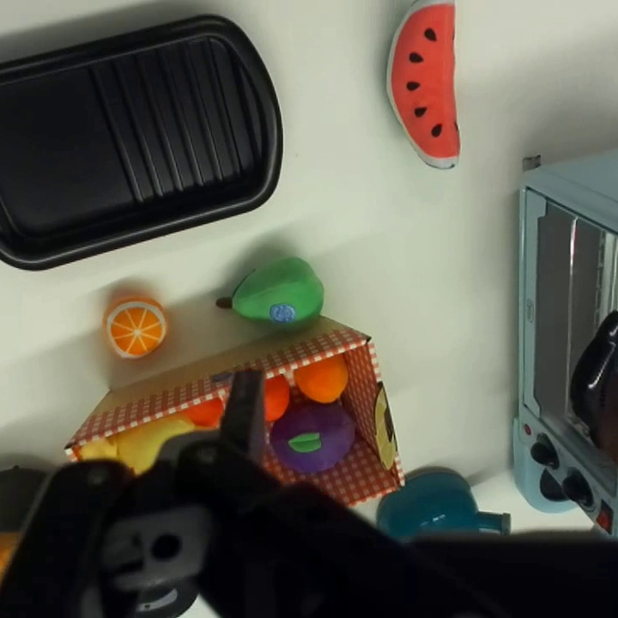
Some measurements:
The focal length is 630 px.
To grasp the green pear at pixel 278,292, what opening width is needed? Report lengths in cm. 5.5 cm
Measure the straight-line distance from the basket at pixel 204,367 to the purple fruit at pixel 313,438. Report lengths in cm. 12.5 cm
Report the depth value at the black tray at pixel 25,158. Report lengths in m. 0.493 m
